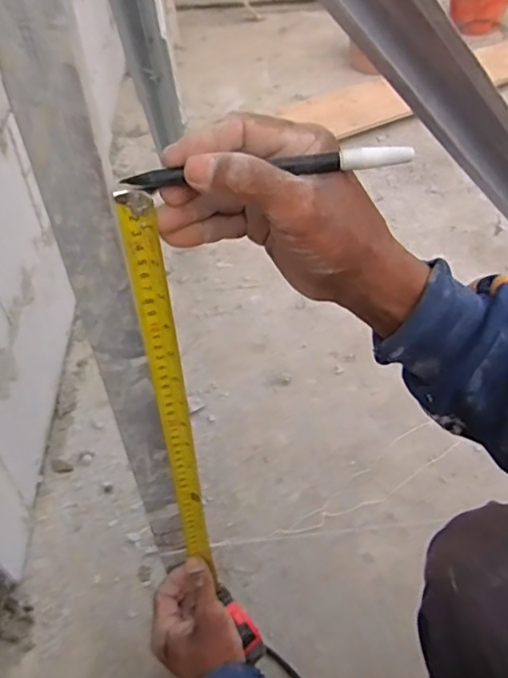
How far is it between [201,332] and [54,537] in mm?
453

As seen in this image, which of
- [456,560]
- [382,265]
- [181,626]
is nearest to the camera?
[382,265]

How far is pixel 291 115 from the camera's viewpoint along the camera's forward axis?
1.731 meters

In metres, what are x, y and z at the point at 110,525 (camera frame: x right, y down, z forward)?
(-0.206, 0.264, 0.828)

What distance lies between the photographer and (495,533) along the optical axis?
0.389 m

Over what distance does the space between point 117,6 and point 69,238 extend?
1.246ft

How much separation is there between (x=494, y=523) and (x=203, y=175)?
1.011 feet

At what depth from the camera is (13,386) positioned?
778 millimetres

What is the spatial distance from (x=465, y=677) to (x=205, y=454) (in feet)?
1.867

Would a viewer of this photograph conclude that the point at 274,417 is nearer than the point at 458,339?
No

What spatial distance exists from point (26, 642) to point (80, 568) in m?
0.103

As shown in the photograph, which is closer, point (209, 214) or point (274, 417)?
point (209, 214)

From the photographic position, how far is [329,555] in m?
0.783

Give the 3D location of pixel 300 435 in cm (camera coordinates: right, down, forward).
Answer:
(7.4, 15.4, 93.0)

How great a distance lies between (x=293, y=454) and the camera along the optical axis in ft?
2.977

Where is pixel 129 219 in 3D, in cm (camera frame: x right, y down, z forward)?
(-6.8, -6.6, 30.8)

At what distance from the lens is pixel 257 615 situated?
28.79 inches

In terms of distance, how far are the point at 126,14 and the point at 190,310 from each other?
657 mm

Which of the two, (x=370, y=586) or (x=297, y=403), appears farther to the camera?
(x=297, y=403)

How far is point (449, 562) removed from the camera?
15.01 inches

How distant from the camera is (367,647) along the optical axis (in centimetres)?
71.7

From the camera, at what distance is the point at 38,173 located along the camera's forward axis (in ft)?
0.904

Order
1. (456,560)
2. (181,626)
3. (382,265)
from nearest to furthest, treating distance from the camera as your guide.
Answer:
1. (382,265)
2. (456,560)
3. (181,626)
